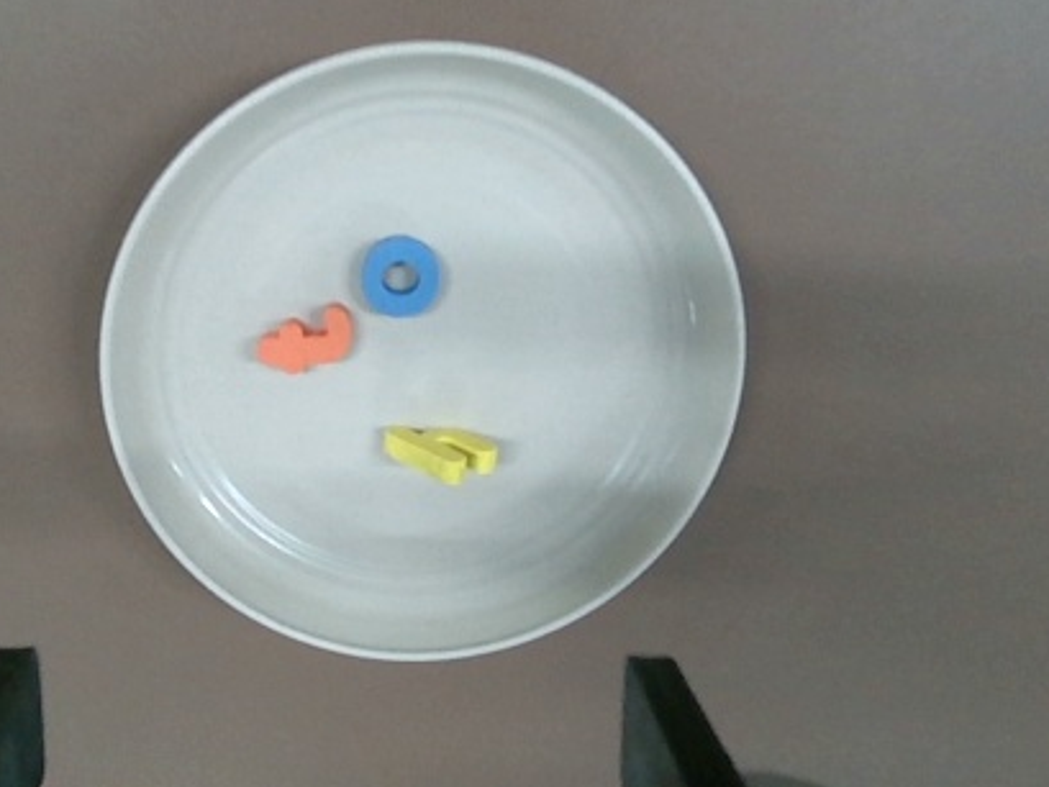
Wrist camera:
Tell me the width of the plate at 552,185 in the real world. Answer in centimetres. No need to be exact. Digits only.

20

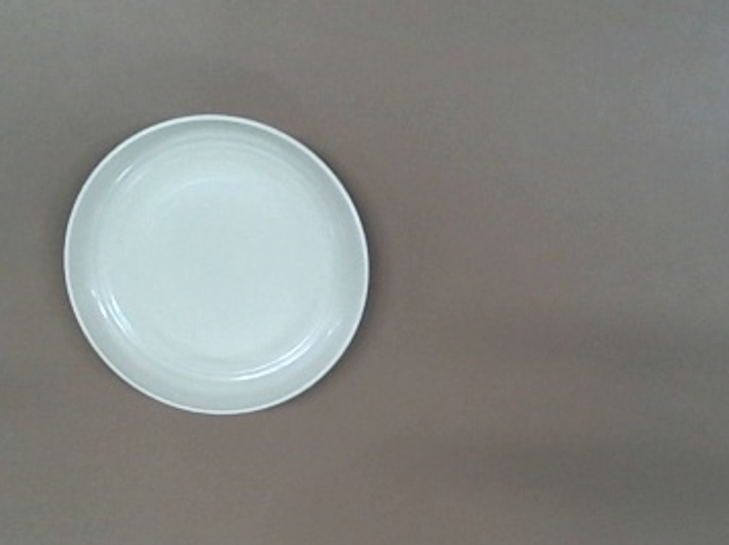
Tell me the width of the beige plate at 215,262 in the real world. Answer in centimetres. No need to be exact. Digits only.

20

